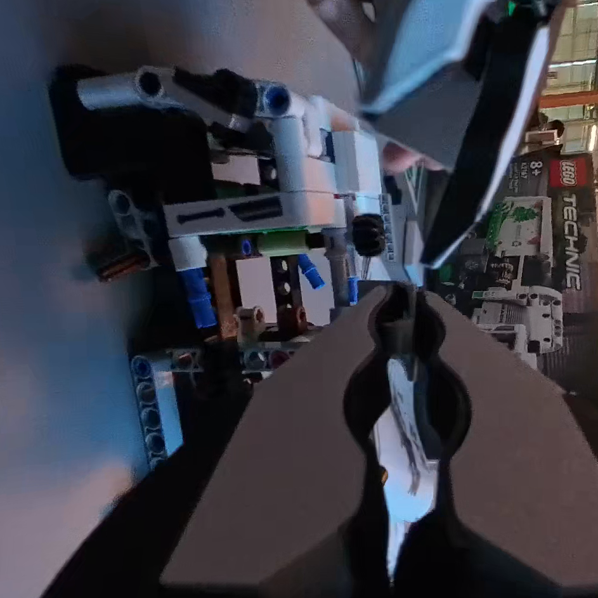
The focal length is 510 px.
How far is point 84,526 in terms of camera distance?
146mm

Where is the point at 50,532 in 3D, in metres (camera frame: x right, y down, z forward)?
(-0.058, 0.059, 0.138)

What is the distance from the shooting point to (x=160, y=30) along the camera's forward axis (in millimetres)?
189

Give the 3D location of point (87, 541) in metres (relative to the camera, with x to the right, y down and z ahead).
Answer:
(-0.027, 0.034, 0.075)

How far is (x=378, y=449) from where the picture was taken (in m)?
0.301

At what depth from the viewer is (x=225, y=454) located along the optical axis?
0.282 ft

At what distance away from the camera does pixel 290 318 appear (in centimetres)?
17.6

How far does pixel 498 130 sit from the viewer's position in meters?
0.181

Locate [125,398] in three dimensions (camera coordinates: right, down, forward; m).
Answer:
(-0.047, 0.030, 0.163)

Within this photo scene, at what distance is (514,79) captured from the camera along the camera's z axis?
0.180 metres

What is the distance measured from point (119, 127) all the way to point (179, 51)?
0.067 metres

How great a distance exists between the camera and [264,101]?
0.422 ft

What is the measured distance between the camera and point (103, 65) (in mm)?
166
